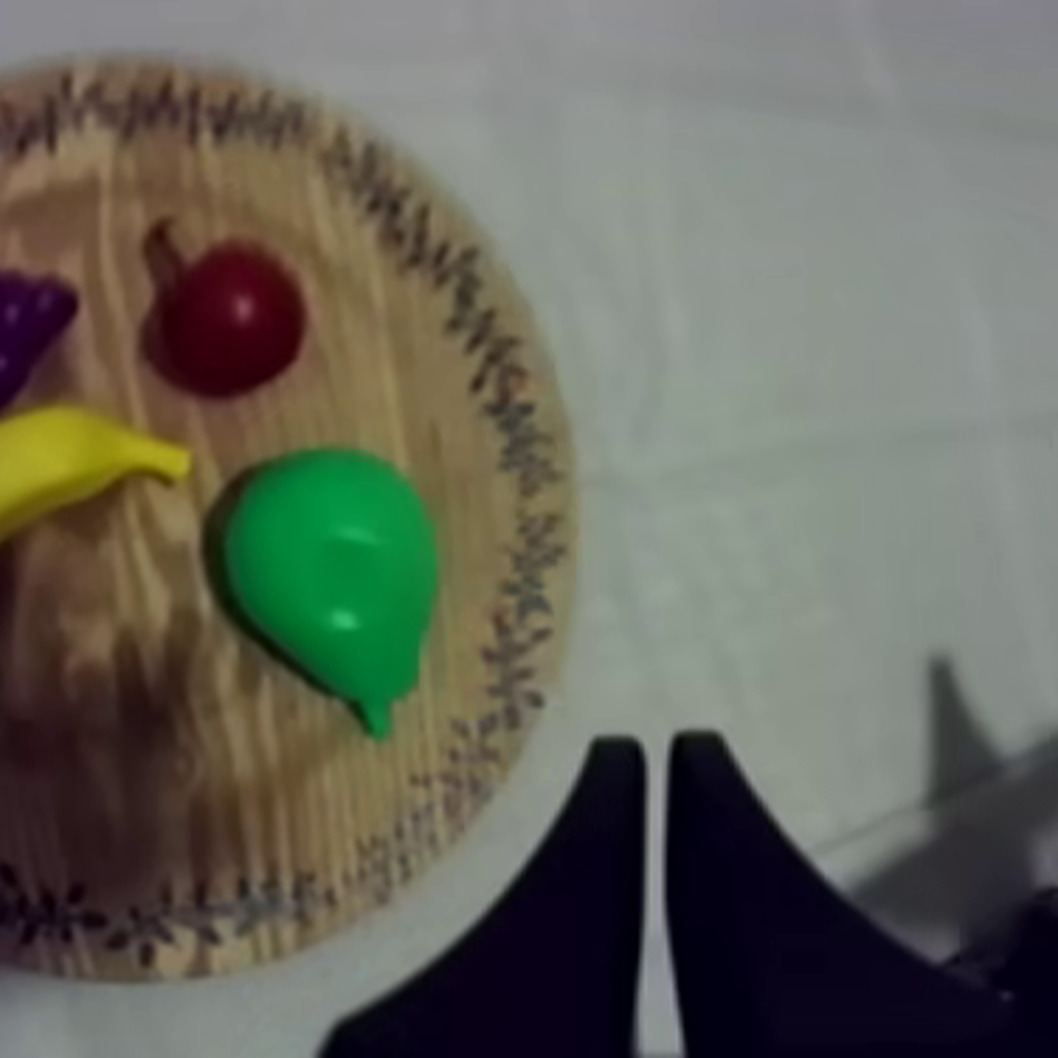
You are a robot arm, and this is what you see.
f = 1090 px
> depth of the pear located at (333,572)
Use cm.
31.8
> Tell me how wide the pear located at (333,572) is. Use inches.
3.1
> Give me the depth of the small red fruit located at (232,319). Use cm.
32.5
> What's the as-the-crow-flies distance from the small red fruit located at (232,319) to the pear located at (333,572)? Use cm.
8.9
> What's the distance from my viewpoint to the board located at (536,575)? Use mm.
404
